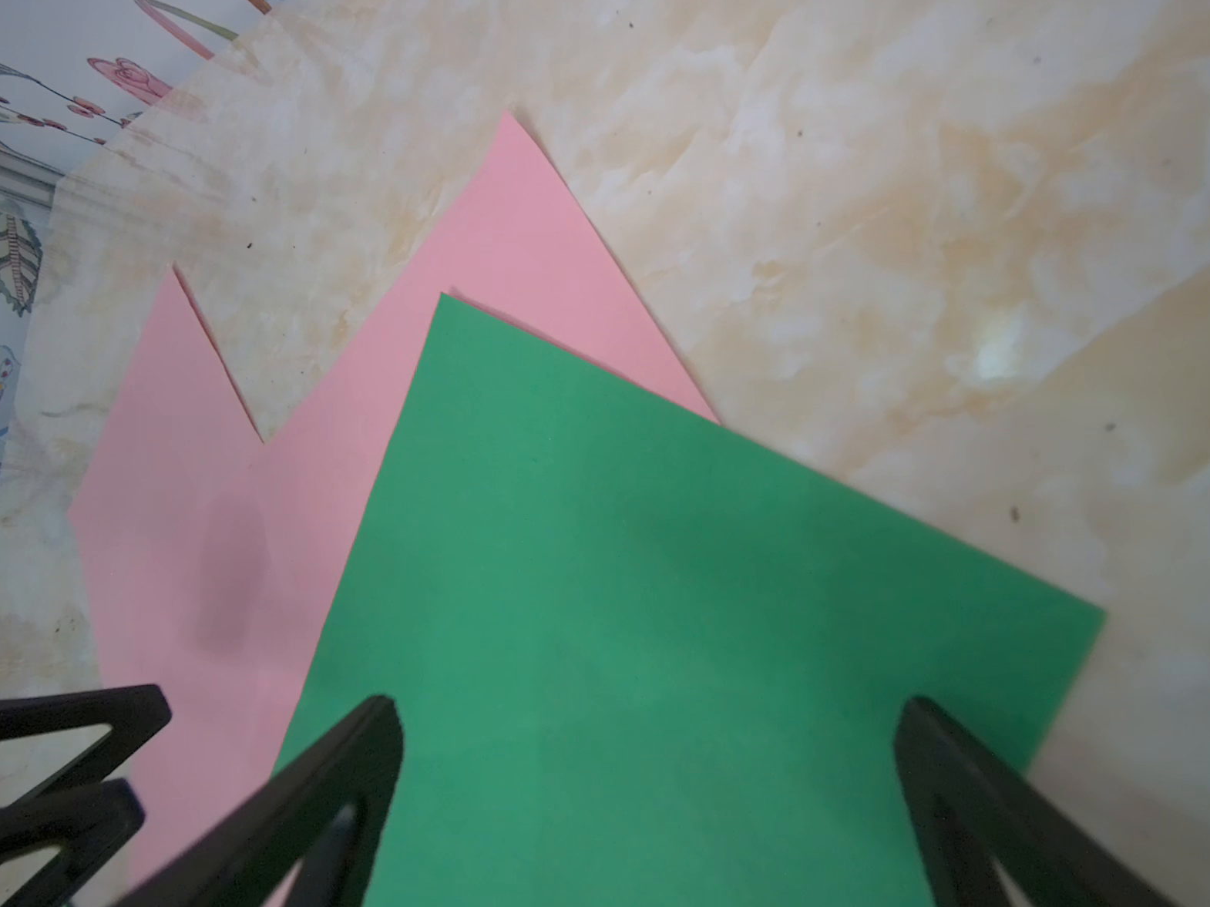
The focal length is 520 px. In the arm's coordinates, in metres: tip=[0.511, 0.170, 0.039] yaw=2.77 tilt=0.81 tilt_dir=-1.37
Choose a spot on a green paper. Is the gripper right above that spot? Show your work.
Green paper: pixel (652, 626)
Going straight down, the gripper lands at: (704, 702)
Error right in the picture ≈ -0.013 m
Error up in the picture ≈ 0.014 m
Picture right, in the arm's axes = (cos(yaw), sin(yaw)) = (cos(2.77), sin(2.77)) = (-0.932, 0.363)
Picture up, in the arm's axes = (-sin(yaw), cos(yaw)) = (-0.363, -0.932)
Move = error right × picture right + error up × picture up = -0.013 × (-0.932, 0.363) + 0.014 × (-0.363, -0.932) = (0.007, -0.018) m
New position = tip + move = (0.511, 0.170) + (0.007, -0.018) = (0.518, 0.152) m
Length of the move = √(0.007² + (-0.018)²) = 0.019 m
Lined up (within 0.02 m)? 0.019 < 0.02, so yes
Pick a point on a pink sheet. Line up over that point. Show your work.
Pink sheet: pixel (220, 601)
Going straight down, the gripper lands at: (704, 702)
Error right in the picture ≈ -0.237 m
Error up in the picture ≈ 0.006 m
Picture right, in the arm's axes = (cos(yaw), sin(yaw)) = (cos(2.77), sin(2.77)) = (-0.932, 0.363)
Picture up, in the arm's axes = (-sin(yaw), cos(yaw)) = (-0.363, -0.932)
Move = error right × picture right + error up × picture up = -0.237 × (-0.932, 0.363) + 0.006 × (-0.363, -0.932) = (0.219, -0.092) m
New position = tip + move = (0.511, 0.170) + (0.219, -0.092) = (0.730, 0.078) m
Length of the move = √(0.219² + (-0.092)²) = 0.238 m
Lined up already (within 0.02 m)? 0.238 ≥ 0.02, so no
